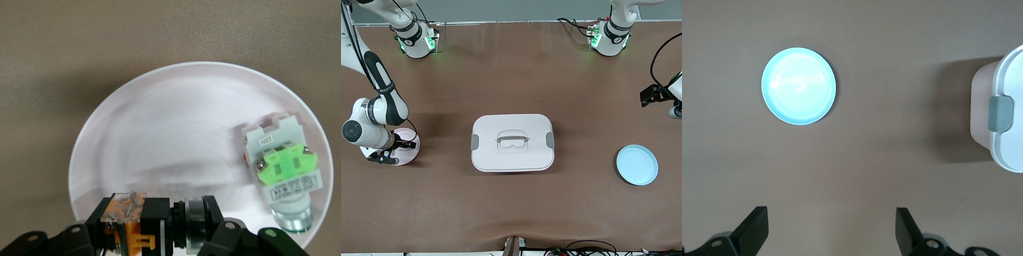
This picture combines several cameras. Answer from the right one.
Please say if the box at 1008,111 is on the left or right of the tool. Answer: right
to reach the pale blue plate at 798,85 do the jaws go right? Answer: No.
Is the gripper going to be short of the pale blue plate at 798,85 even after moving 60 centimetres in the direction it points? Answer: No.
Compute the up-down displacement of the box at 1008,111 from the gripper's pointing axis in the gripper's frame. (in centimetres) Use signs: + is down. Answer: -8.7
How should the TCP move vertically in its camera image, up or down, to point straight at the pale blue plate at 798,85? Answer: up
